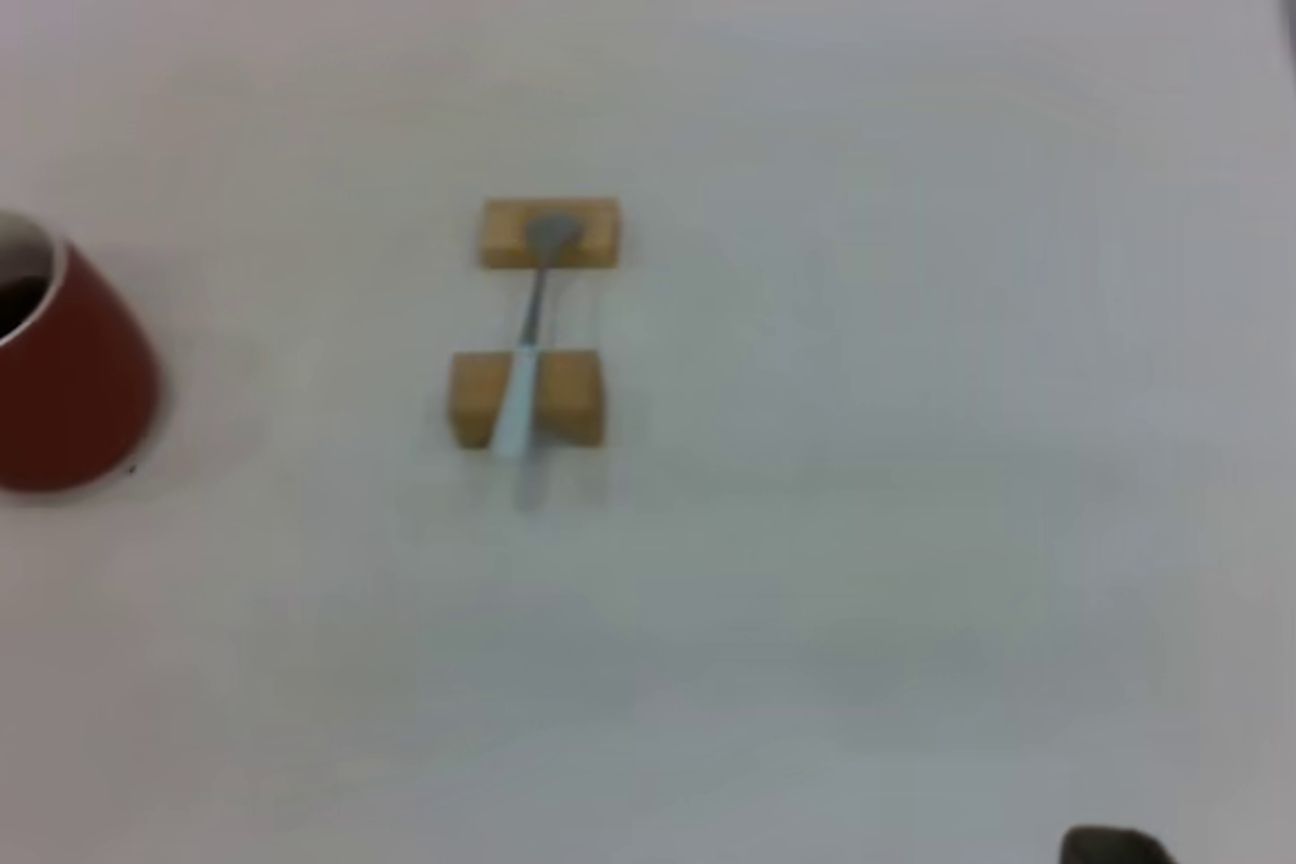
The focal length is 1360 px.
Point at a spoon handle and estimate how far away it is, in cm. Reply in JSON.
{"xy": [515, 419], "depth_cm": 53.9}
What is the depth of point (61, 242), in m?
0.529
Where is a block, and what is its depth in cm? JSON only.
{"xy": [504, 218], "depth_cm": 62.5}
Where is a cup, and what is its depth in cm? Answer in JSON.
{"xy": [77, 359], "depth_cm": 53.4}
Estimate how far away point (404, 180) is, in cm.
65.0
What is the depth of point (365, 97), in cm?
67.8
